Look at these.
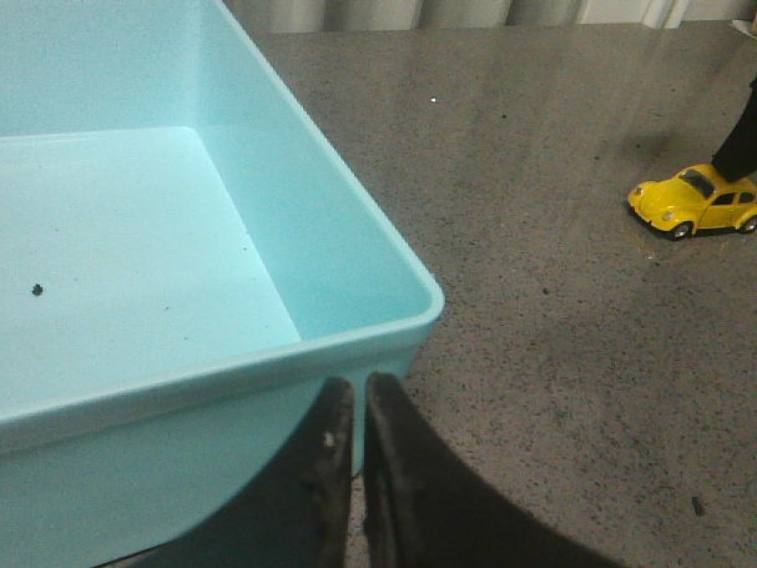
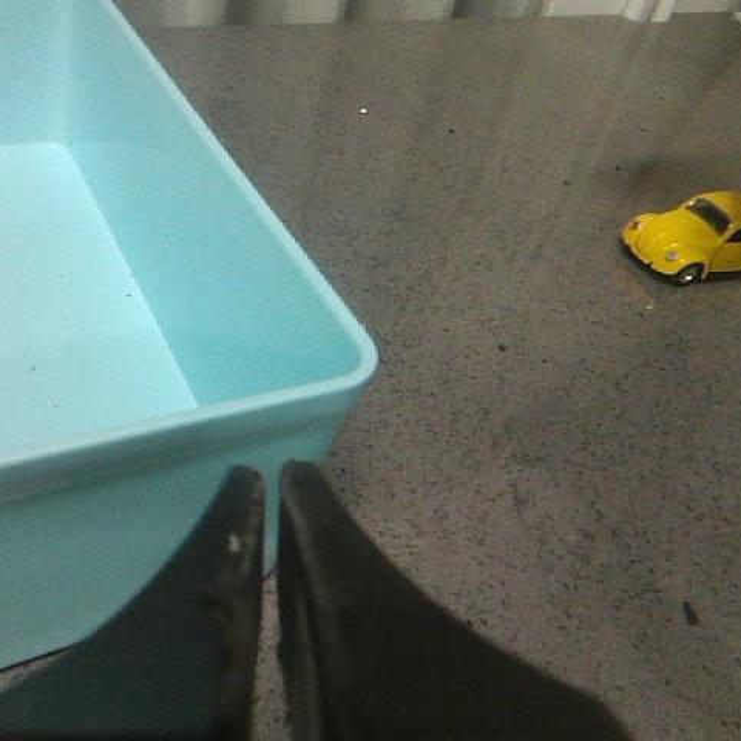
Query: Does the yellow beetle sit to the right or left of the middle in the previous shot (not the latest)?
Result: right
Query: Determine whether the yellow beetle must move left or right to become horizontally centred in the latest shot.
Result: left
